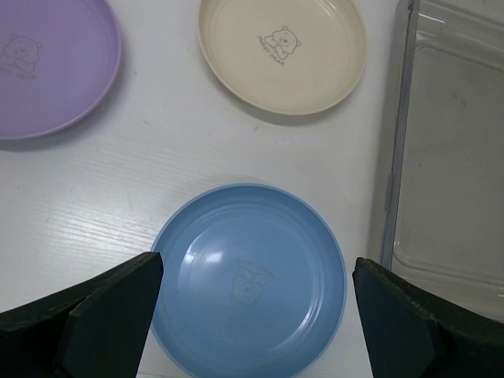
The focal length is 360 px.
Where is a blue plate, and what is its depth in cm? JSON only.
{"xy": [250, 306], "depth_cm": 36.4}
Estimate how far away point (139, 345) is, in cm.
12.7
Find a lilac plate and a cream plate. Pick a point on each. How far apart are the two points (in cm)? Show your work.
Lilac plate: pixel (48, 54), depth ≈ 35.8 cm
Cream plate: pixel (291, 57), depth ≈ 41.9 cm
Offset across the image ≈ 24.9 cm
Depth offset = 41.9 - 35.8 = 6.1 cm
Distance = √(offset across the image² + depth offset²) = √(24.9² + 6.1²) = 25.6 cm
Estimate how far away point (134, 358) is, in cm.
12.4
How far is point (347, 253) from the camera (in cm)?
40.0
